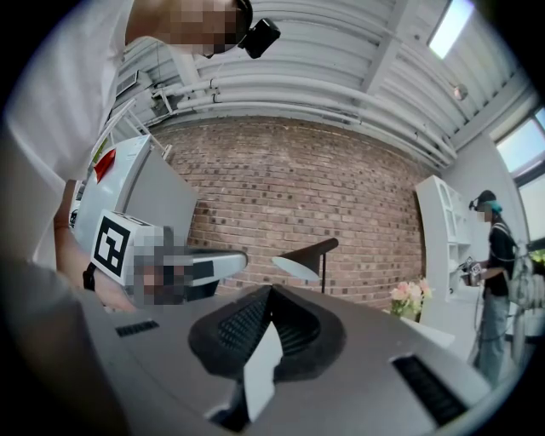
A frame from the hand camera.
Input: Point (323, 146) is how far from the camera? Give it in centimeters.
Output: It's about 113.1 centimeters away.
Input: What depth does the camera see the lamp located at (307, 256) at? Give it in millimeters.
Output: 365 millimeters.
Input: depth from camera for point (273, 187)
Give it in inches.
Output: Maybe 38.3 inches.
